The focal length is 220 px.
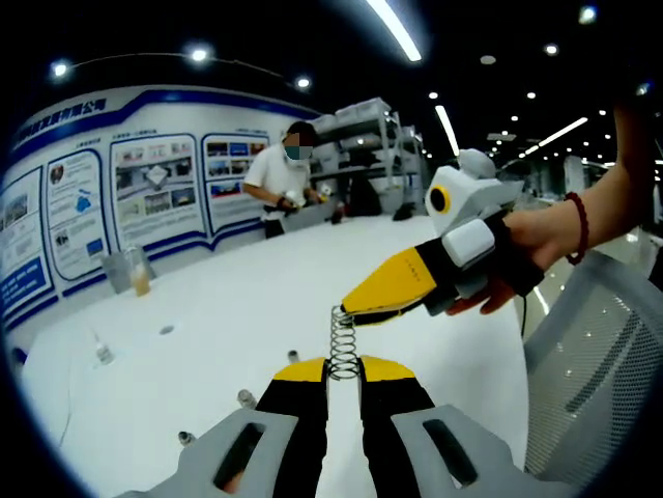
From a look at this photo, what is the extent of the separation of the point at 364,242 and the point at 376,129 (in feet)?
6.883

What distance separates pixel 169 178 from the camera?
5.102 feet

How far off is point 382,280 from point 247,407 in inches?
6.70

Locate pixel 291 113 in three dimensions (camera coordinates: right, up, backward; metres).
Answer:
(-0.675, 2.086, -2.732)

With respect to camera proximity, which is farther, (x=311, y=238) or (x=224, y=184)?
(x=224, y=184)

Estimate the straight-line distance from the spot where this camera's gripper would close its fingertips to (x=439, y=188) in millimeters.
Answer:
162

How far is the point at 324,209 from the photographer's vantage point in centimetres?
186.7

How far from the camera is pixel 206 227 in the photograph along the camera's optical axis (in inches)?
78.42

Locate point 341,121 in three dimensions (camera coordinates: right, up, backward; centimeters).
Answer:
(4.9, 155.6, -225.3)

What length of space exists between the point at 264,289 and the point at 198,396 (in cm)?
35.4

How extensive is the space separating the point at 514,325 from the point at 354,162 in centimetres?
230.4

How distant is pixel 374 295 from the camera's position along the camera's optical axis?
0.114m

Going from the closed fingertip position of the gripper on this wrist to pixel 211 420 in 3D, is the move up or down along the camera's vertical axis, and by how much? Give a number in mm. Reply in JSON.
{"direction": "down", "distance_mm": 130}

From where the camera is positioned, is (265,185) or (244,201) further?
(244,201)

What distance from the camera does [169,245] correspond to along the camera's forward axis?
5.439ft

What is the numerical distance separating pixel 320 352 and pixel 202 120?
2.537m

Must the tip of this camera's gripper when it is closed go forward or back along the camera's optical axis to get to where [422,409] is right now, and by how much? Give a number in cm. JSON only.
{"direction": "back", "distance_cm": 5.9}

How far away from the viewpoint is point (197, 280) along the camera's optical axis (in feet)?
2.194

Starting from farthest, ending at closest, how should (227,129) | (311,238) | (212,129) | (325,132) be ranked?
(325,132)
(227,129)
(212,129)
(311,238)

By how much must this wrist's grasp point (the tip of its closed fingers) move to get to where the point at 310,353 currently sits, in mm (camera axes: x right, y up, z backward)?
(-42, -83, -177)

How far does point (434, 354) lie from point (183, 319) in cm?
50.6

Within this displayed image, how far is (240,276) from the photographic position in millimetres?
662

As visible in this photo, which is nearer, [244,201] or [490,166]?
[490,166]

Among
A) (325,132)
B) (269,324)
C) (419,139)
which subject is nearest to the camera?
(269,324)

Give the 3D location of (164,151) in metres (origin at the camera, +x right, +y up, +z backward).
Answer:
(-1.649, 0.976, -1.439)

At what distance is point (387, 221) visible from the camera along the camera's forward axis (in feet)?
4.811

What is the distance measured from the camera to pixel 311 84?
2.770m
